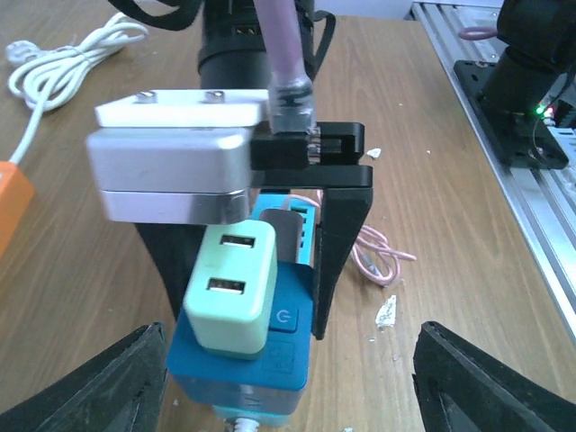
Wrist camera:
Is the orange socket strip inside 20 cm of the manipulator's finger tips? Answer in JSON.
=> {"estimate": false}
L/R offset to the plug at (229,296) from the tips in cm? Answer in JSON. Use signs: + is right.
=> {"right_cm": -2.0}
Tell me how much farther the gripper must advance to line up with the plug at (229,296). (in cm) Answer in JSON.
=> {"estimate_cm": 2.2}
